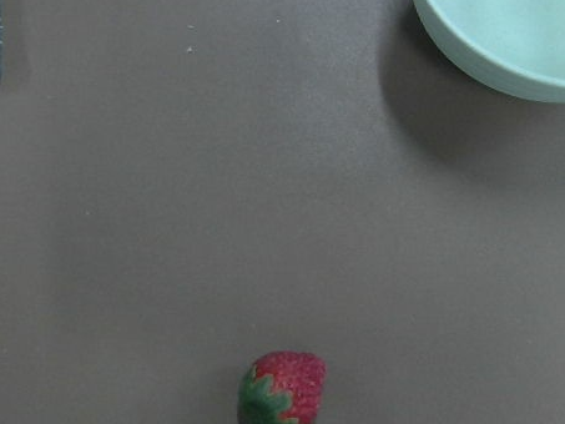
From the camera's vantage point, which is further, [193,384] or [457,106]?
[457,106]

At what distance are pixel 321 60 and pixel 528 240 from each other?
12.6 cm

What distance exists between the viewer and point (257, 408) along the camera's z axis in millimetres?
218

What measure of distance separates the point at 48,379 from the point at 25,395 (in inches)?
0.44

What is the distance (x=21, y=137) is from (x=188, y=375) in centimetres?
13.8

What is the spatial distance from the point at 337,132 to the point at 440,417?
0.428ft

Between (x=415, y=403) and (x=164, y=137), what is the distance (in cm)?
16.2

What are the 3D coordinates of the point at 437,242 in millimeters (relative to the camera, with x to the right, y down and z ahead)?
(69, 13, 257)

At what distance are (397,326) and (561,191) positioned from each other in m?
0.097

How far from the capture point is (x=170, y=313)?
25.4 centimetres

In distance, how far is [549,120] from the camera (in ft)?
0.878

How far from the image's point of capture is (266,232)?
0.260 meters

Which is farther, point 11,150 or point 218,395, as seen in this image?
point 11,150

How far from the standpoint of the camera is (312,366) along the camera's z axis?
23.4 cm

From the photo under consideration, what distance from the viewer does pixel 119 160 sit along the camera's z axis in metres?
0.270

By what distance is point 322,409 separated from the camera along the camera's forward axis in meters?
0.244

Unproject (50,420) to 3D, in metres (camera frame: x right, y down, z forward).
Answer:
(-0.097, 0.088, 0.246)

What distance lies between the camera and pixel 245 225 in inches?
10.29

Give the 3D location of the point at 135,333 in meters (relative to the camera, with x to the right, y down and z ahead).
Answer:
(-0.064, 0.053, 0.253)

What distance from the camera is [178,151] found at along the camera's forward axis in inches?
10.62

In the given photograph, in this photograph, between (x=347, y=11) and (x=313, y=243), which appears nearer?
(x=313, y=243)
